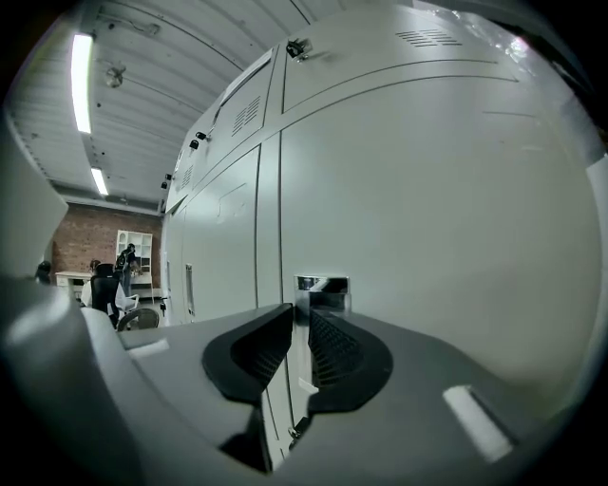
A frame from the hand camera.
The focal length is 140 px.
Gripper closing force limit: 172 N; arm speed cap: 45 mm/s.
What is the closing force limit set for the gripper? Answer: The gripper's closing force limit is 172 N.
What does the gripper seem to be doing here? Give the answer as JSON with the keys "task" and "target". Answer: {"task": "reaching toward a handle, possibly to open a cabinet door", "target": "recessed metal handle"}
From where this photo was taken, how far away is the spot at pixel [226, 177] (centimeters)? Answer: Approx. 18.2 cm.
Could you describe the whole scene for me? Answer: A gripper with black ridged fingers is held up close to a row of tall, pale grey cabinets with recessed metal handles and vent slots. In the background on the left there is a brick wall, a white shelf and a desk area with people near it. Long bright lights hang along a ribbed ceiling.
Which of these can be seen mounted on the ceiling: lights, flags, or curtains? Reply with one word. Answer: Lights
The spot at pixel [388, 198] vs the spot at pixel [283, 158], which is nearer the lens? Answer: The spot at pixel [388, 198].
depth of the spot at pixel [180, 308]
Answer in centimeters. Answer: Approx. 28.3 cm.
